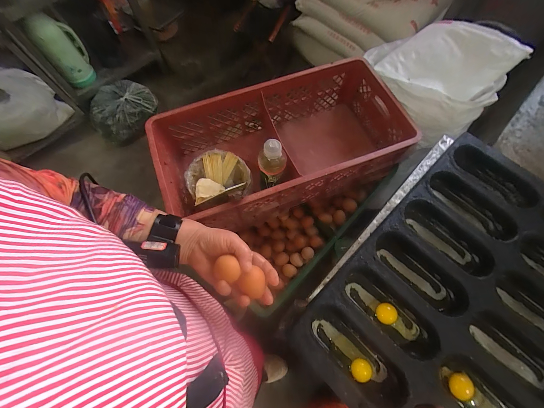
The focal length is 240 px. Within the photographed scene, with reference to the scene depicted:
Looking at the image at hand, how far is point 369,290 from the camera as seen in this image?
468mm

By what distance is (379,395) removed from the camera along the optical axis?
0.407 m

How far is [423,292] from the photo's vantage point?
1.526 feet

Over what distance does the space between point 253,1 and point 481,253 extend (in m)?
1.810

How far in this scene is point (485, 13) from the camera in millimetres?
927

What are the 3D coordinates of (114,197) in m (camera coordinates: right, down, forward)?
(-0.220, -0.009, 0.337)

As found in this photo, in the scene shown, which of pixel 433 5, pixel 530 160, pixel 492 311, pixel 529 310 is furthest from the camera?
pixel 433 5

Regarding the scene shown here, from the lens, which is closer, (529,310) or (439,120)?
(529,310)

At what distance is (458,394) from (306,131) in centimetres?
72.7

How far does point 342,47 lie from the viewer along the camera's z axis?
1.517 metres

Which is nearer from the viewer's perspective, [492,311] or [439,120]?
[492,311]

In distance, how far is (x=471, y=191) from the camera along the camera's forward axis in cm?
52.1

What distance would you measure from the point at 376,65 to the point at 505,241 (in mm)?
591

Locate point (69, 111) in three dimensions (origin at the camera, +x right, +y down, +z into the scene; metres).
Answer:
(-1.109, -0.507, 1.319)

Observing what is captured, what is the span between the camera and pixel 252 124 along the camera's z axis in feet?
2.622

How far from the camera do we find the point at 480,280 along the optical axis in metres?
0.437

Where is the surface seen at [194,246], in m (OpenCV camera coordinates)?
(-0.114, 0.063, 0.356)

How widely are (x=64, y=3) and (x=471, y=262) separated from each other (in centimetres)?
178.8

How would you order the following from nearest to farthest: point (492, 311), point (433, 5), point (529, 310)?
point (492, 311) < point (529, 310) < point (433, 5)

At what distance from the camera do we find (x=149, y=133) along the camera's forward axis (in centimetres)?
62.0

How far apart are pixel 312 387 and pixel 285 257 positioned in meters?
0.666

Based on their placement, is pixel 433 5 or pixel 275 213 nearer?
pixel 275 213

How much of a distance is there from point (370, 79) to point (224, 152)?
0.501m
